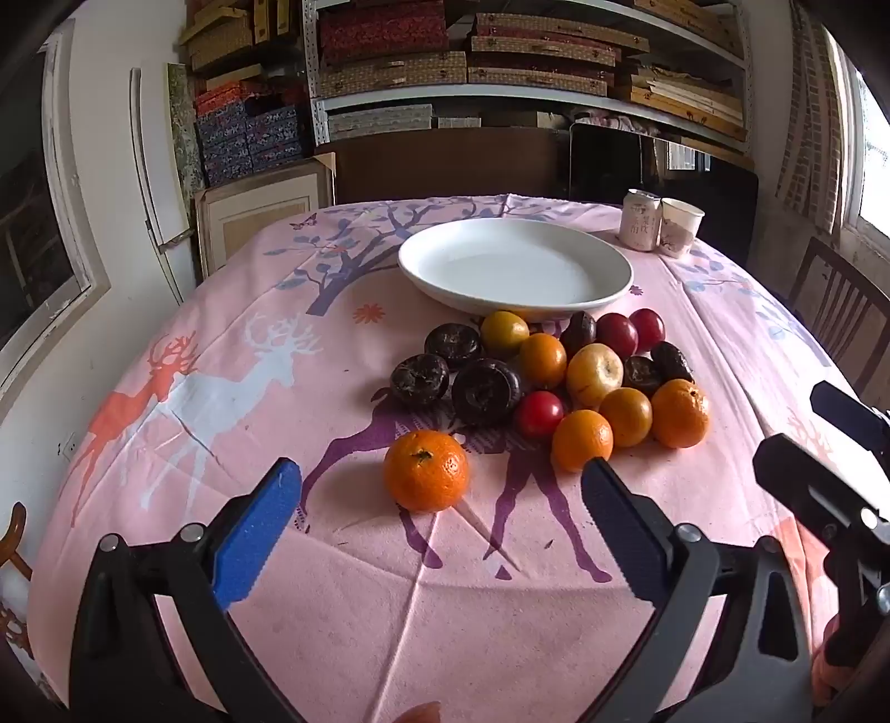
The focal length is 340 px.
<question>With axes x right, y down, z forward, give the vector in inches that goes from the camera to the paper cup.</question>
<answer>(14.0, -8.6, 14.9)</answer>
